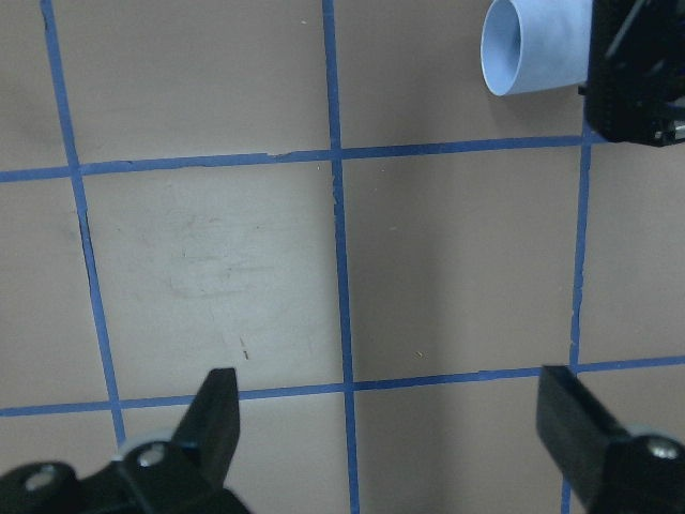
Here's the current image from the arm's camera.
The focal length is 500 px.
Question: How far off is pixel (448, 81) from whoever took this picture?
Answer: 18.0in

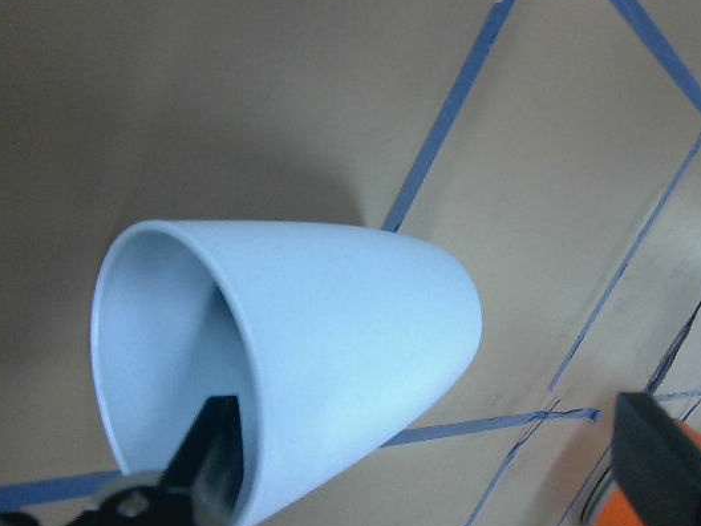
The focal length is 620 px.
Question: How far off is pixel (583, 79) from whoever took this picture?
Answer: 11.0in

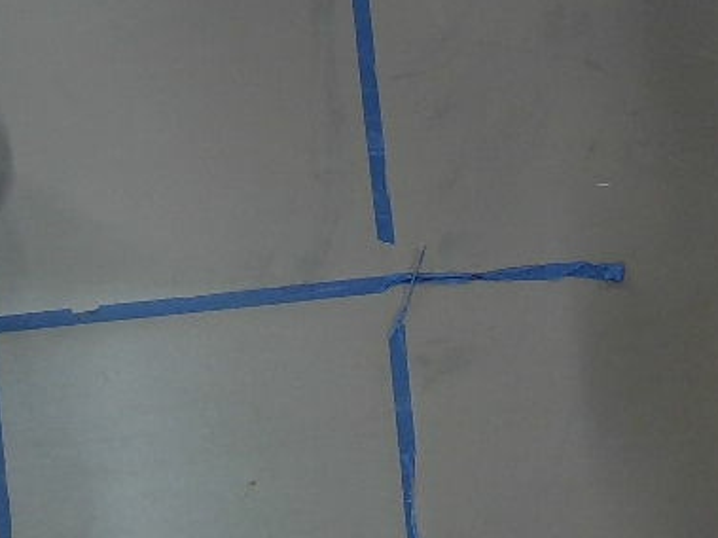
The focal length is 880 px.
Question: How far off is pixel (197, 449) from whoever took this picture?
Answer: 20.3in

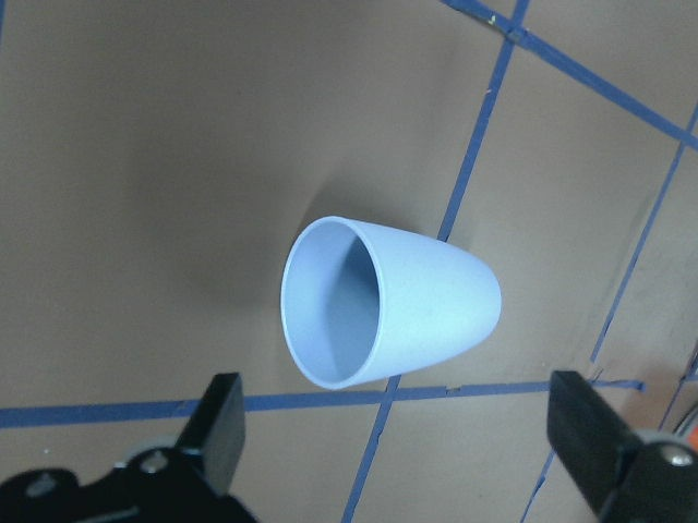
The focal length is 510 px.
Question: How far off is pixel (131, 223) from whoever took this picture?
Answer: 8.8in

